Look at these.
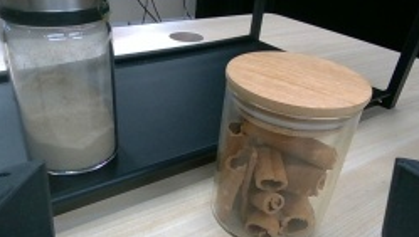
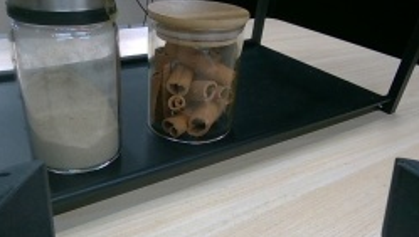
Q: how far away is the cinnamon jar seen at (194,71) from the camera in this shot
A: About 299 mm.
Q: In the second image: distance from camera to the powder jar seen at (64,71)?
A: About 227 mm.
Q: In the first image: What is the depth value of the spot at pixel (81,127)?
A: About 245 mm.
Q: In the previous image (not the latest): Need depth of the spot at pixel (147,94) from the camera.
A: About 408 mm.
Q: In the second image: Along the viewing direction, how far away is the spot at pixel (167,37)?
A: About 292 mm.
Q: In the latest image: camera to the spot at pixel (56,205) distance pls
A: About 221 mm.
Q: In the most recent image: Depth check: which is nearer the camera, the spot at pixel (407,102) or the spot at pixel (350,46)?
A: The spot at pixel (407,102).
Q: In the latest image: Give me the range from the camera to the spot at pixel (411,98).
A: About 526 mm.
